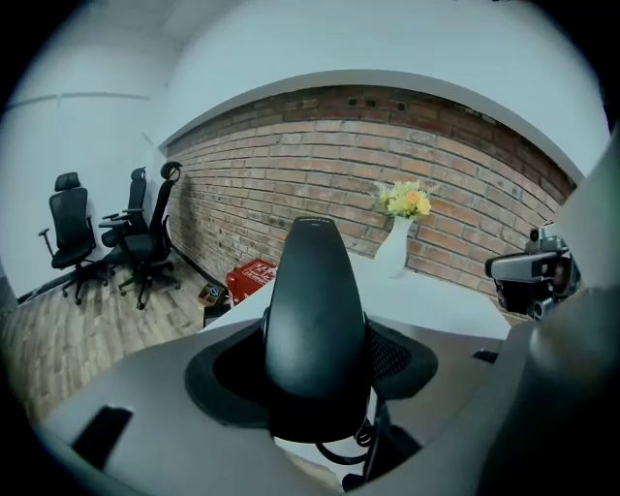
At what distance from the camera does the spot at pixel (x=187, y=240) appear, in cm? 133.0
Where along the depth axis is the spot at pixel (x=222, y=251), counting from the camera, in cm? 103.7
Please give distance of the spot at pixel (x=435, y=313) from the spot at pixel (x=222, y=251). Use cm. 126.8
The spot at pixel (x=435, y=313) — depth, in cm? 30.6
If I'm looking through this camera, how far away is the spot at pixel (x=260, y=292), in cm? 30.3
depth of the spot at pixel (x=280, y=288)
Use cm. 9.6
